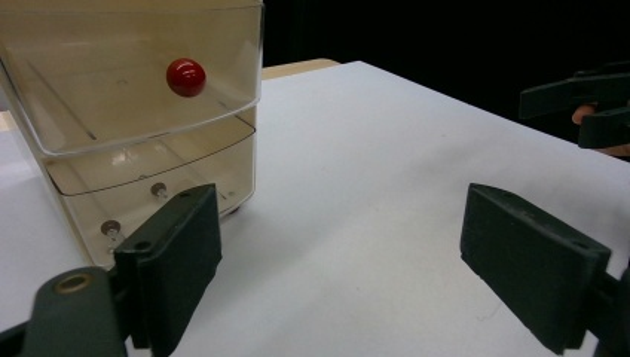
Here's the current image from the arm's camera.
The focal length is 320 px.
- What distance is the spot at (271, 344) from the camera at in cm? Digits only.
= 19.4
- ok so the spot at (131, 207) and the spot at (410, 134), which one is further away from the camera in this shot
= spot at (410, 134)
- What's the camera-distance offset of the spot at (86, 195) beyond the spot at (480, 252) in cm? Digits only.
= 7.4
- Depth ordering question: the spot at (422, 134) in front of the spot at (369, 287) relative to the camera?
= nope
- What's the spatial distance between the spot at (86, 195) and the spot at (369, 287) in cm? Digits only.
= 18.5
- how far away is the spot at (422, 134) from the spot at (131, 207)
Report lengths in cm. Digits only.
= 38.0
